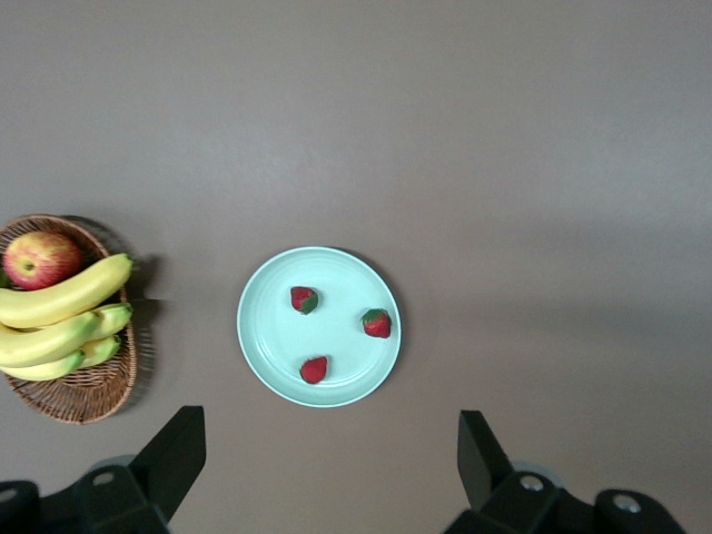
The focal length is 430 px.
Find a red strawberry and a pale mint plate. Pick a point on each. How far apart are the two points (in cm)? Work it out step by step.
Red strawberry: pixel (376, 322), depth ≈ 49.5 cm
Pale mint plate: pixel (278, 336), depth ≈ 54.3 cm
Offset in the image plane ≈ 12.4 cm
Depth offset = 54.3 - 49.5 = 4.8 cm
Distance = sqrt(offset in the image plane^2 + depth offset^2) = sqrt(12.4^2 + 4.8^2) = 13.3 cm
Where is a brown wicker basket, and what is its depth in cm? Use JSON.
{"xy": [82, 397], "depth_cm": 58.8}
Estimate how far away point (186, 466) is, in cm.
13.5
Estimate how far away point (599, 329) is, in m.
0.494
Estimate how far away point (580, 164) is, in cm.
46.6
